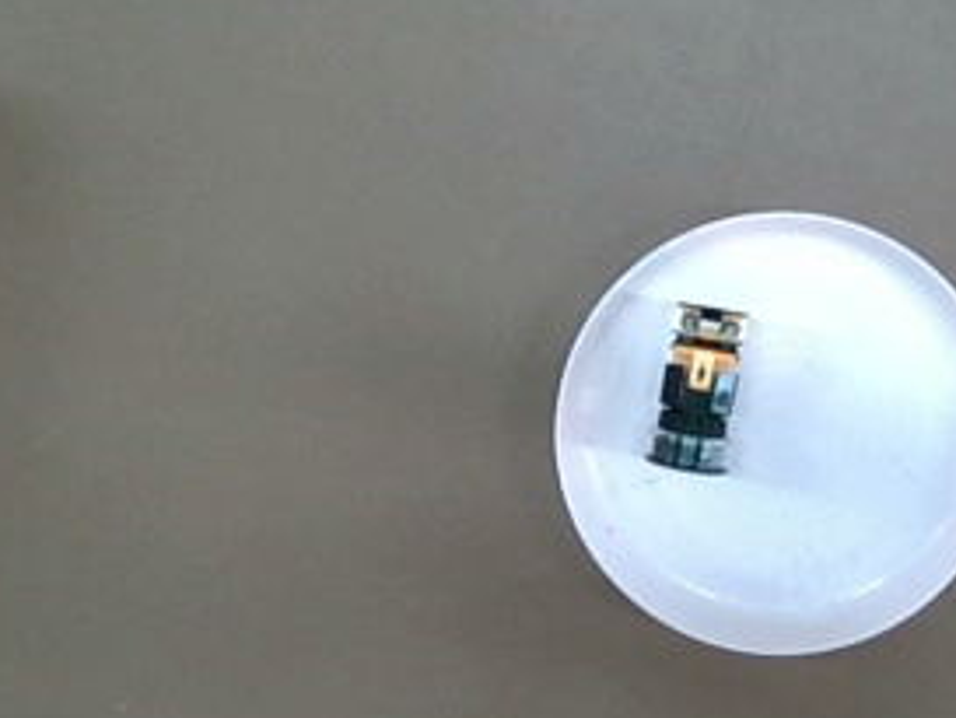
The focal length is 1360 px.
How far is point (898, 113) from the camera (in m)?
0.55
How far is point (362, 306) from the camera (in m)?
0.58
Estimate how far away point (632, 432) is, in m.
0.58
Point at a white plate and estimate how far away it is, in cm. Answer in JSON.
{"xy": [852, 502], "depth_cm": 57.3}
